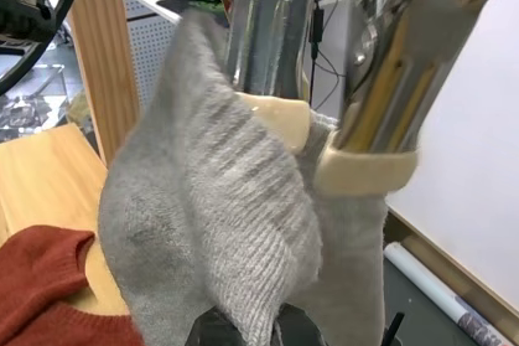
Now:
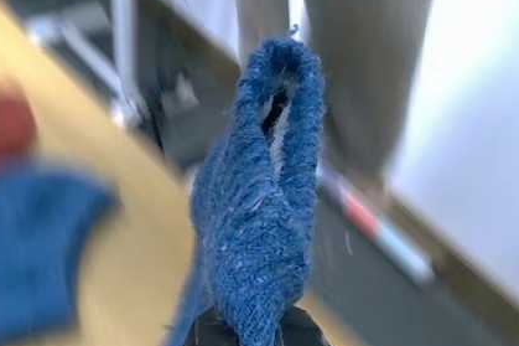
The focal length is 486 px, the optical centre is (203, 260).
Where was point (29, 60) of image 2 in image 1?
hidden
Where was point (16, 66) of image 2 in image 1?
hidden
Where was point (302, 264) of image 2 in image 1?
on the gripper
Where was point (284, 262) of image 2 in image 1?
moved
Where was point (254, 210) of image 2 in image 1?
moved
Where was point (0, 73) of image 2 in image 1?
hidden
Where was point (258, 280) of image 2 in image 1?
moved
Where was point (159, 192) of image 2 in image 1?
out of view
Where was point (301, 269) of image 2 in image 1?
on the gripper
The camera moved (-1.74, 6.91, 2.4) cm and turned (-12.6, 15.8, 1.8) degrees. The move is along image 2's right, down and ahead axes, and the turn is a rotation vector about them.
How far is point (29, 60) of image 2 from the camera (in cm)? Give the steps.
Same point in image 1: hidden, so can't triangulate
Depth ~ 32.5 cm
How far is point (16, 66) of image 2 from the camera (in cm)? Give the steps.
Same point in image 1: hidden, so can't triangulate
Depth ~ 32.0 cm
